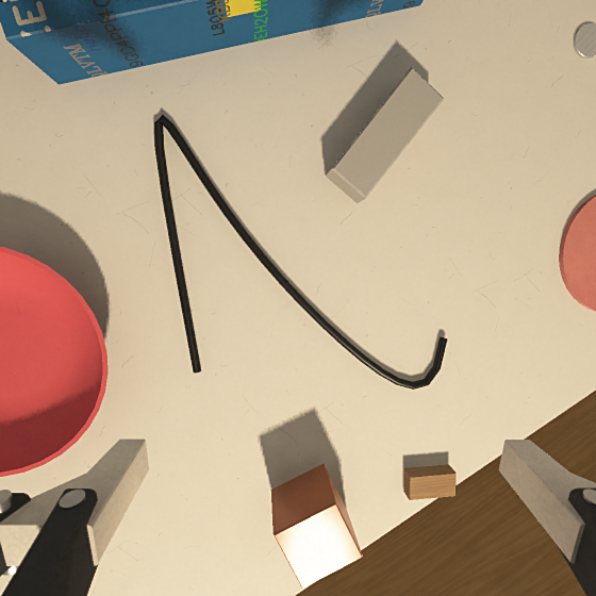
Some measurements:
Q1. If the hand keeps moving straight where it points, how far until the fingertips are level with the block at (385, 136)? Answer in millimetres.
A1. 159 mm

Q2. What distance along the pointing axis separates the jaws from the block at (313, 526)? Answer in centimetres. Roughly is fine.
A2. 10 cm

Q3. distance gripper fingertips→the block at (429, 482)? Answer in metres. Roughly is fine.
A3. 0.22 m

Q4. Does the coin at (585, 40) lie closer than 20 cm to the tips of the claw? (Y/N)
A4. N

